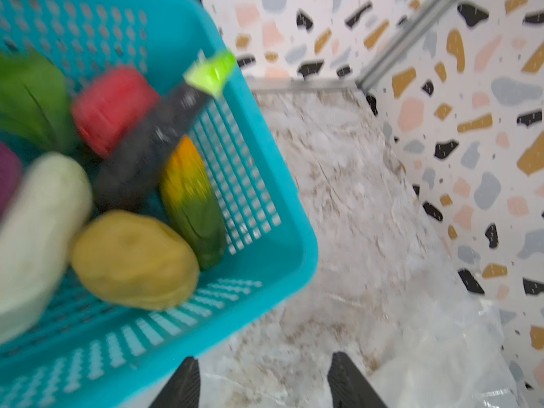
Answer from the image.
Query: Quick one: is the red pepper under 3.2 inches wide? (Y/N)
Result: Y
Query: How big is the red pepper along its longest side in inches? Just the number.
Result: 2.7
